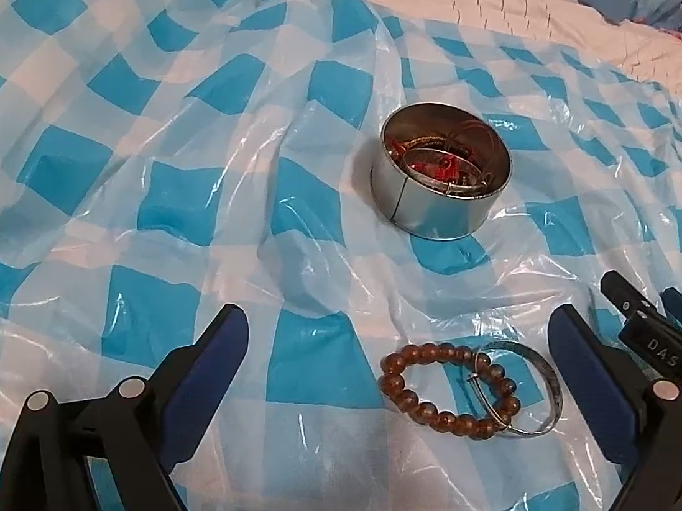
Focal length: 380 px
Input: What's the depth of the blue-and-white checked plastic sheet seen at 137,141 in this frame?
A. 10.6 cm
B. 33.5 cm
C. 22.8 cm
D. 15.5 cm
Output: C
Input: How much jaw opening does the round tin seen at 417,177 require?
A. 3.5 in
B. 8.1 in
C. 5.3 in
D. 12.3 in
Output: A
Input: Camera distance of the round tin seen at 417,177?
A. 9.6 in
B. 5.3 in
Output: A
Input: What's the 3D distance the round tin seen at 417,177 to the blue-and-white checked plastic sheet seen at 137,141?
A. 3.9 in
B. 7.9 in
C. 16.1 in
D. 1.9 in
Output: B
